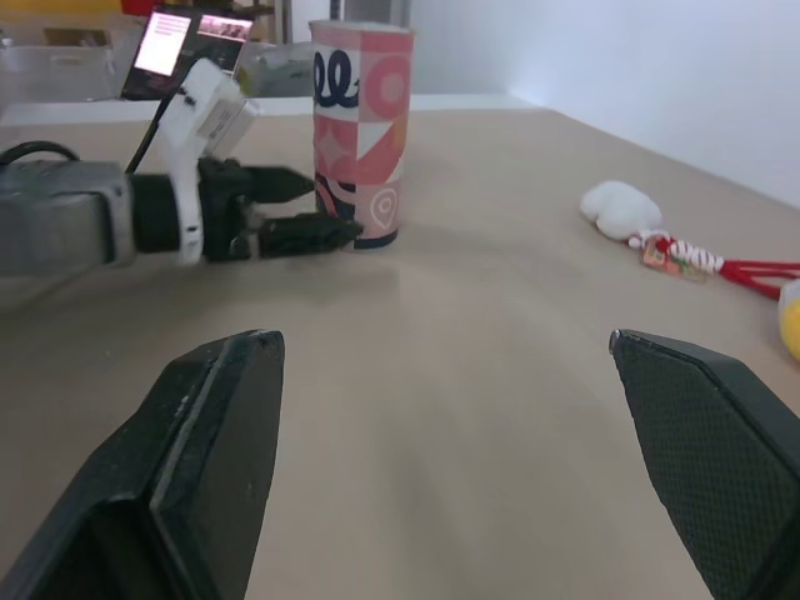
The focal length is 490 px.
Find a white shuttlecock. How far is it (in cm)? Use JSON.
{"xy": [620, 211], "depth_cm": 40.8}
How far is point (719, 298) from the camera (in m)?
0.35
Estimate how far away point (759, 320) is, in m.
0.33
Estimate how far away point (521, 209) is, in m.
0.46
